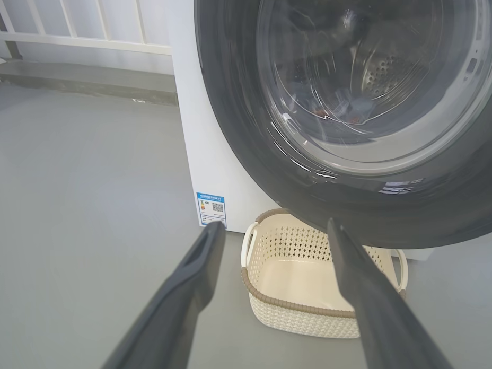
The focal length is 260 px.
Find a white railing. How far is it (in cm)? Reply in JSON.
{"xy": [32, 36], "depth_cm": 114.7}
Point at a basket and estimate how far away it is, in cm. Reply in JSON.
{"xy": [280, 264], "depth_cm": 59.5}
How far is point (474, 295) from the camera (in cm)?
56.2
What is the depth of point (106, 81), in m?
1.19
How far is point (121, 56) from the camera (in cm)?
127.1
